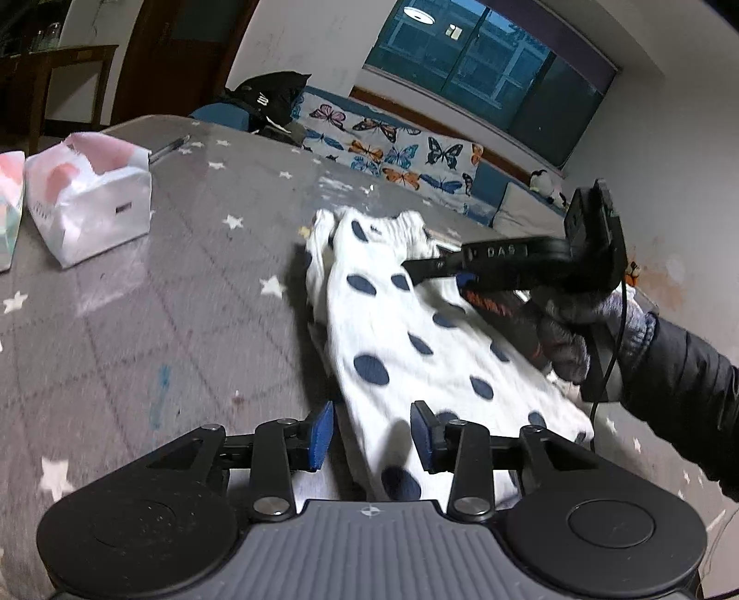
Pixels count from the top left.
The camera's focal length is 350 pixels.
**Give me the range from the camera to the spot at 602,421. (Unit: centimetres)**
The depth is 31.5 centimetres.

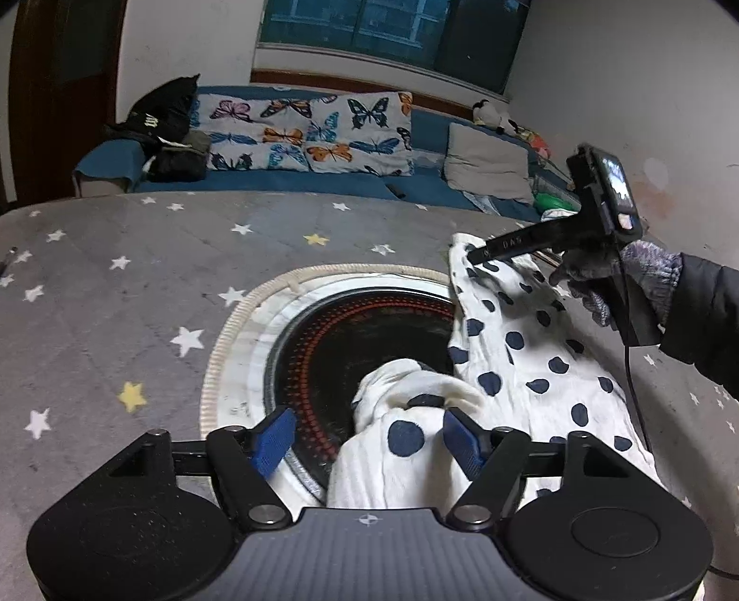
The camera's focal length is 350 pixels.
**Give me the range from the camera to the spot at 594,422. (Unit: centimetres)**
The depth is 22.9 centimetres.

